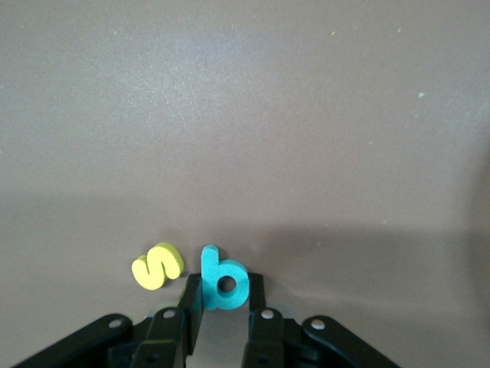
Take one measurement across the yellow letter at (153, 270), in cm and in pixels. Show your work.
Real span ≈ 2.7 cm
Opposite edges: (138, 281), (178, 253)
Span in the image = sqrt((178 - 138)^2 + (281 - 253)^2) = 49 px
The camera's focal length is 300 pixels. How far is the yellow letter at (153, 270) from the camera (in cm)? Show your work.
Distance = focal length * real span / span in the image = 300 * 2.7 / 49 = 16.5 cm
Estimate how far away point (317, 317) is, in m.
0.113
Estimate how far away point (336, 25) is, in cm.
14.7
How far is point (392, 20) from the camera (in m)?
0.145
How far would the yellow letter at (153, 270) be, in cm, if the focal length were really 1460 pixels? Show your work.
Distance = focal length * real span / span in the image = 1460 * 2.7 / 49 = 80.4 cm
